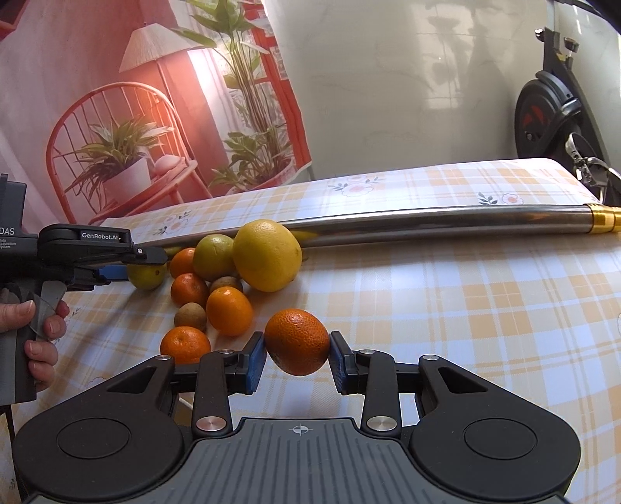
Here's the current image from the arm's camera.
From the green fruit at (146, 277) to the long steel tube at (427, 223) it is 28.5 centimeters.
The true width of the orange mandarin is 3.2 centimeters.
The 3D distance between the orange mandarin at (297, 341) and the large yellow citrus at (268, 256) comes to 10.8 centimeters.
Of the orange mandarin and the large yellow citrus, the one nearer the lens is the orange mandarin.
